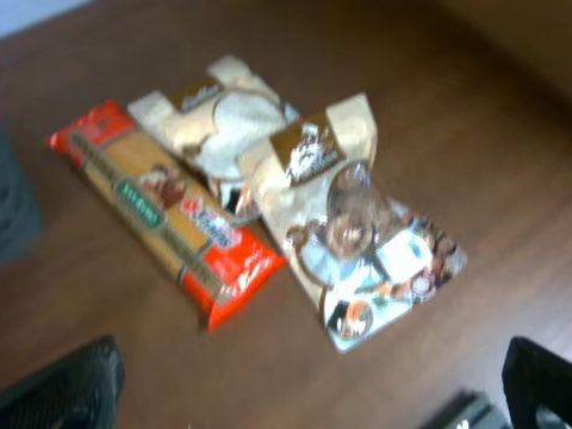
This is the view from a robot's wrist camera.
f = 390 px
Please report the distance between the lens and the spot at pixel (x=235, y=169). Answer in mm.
437 mm
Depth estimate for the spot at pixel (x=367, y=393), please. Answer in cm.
34.8 cm
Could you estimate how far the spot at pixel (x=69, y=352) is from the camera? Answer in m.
0.391 m
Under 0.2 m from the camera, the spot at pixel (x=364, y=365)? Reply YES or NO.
NO
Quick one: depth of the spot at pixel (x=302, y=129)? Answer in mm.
417 mm
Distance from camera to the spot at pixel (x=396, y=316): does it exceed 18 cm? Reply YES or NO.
YES
